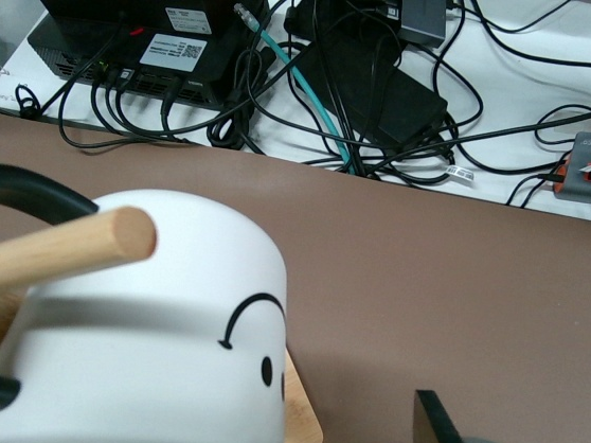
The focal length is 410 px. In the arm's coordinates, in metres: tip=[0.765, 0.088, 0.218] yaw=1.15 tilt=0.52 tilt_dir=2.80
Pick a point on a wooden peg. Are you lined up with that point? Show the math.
Wooden peg: at (72, 251)
Going straight down, the gripper lands at: (298, 414)
Offset right in the picture ≈ -0.027 m
Offset up in the picture ≈ 0.018 m
Picture right, in the arm's axes = (cos(yaw), sin(yaw)) = (cos(1.15), sin(1.15)) = (0.408, 0.913)
Picture up, in the arm's axes = (-sin(yaw), cos(yaw)) = (-0.913, 0.408)
Move = offset right · picture right + offset up · picture up = -0.027 · (0.408, 0.913) + 0.018 · (-0.913, 0.408) = (-0.027, -0.017) m
Goal = tip + move = (0.765, 0.088) + (-0.027, -0.017) = (0.738, 0.071) m
Length of the move = √((-0.027)² + (-0.017)²) = 0.032 m
Lined up (within 0.02 m)? 0.032 ≥ 0.02, so no
